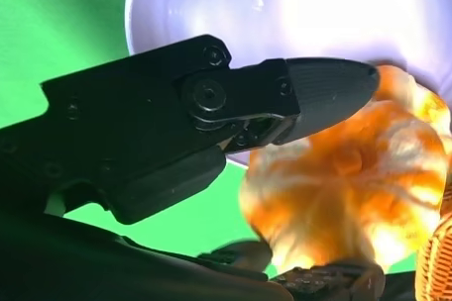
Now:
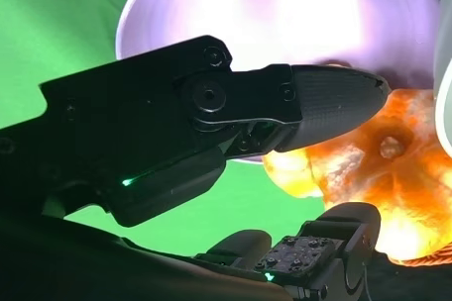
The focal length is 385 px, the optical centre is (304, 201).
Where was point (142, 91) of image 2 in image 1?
on the gripper
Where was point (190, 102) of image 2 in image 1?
on the gripper
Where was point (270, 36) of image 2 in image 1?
[309, 21]
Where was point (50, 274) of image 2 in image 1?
on the gripper
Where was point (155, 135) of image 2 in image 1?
on the gripper
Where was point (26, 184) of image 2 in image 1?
on the gripper
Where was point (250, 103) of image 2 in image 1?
on the gripper
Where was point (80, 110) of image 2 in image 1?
on the gripper
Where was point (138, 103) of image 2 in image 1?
on the gripper
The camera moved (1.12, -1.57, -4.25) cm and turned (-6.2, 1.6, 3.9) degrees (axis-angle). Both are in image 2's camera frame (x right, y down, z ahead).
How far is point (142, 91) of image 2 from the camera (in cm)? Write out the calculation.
Same point in image 1: it moves with the camera, so can't triangulate
Depth ≈ 7.3 cm
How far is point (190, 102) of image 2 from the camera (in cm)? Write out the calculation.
Same point in image 1: it moves with the camera, so can't triangulate
Depth ≈ 7.7 cm
